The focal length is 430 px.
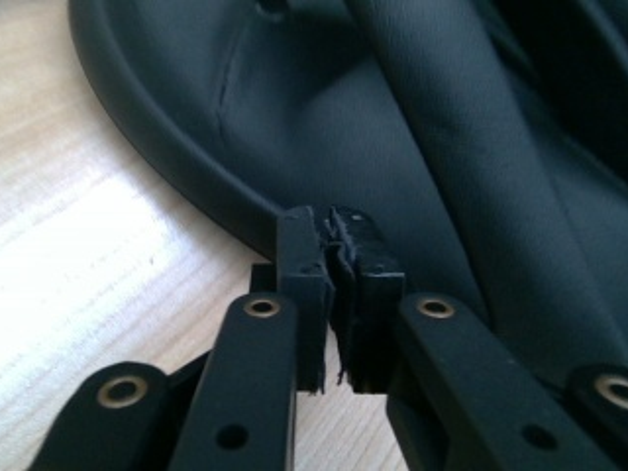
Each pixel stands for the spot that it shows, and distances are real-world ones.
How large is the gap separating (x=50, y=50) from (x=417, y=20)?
10.9 centimetres

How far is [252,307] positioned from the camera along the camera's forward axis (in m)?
0.073

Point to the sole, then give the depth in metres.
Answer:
[177,167], 0.121 metres

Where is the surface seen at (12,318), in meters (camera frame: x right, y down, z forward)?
(-0.077, 0.021, 0.102)

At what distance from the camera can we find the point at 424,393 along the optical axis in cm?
6.5

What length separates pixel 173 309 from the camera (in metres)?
0.117

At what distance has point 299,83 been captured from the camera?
0.135 m

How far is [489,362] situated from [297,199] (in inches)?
2.55

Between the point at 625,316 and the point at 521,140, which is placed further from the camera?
the point at 625,316

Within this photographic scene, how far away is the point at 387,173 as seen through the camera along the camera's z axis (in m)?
0.129

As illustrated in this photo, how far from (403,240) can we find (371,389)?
0.047 meters

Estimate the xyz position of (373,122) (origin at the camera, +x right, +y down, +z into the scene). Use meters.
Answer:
(0.019, -0.037, 0.142)

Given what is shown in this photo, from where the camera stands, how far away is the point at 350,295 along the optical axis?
0.082 metres

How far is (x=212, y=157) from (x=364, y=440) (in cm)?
9.3

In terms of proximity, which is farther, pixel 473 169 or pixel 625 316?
pixel 625 316

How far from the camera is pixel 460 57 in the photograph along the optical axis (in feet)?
0.312

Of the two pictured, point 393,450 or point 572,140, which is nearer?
point 393,450

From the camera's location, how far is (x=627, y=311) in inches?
5.94
